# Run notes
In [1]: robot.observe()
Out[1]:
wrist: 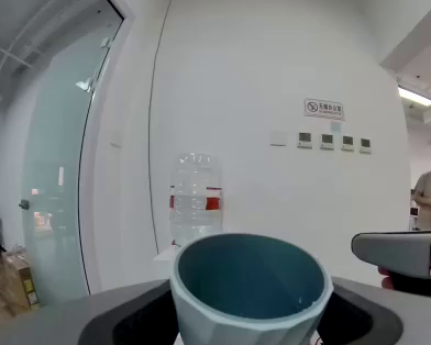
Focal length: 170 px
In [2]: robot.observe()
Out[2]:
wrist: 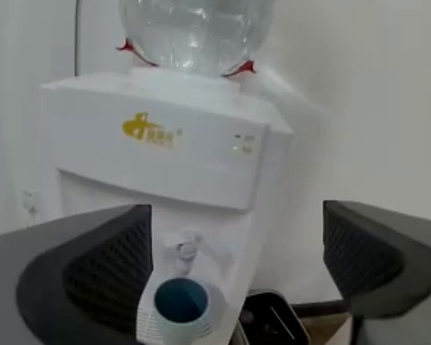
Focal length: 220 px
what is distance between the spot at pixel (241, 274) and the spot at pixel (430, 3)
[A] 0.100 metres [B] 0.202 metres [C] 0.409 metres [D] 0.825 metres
D
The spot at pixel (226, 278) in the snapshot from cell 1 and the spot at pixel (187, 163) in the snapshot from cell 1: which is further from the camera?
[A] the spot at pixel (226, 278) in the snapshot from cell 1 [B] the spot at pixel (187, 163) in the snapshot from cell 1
B
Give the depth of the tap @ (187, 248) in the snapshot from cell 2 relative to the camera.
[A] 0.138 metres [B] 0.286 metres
B
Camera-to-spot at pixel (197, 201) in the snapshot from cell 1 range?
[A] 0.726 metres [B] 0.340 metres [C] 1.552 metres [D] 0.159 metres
A
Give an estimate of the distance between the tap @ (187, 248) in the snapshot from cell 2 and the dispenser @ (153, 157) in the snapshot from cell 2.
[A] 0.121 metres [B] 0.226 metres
A
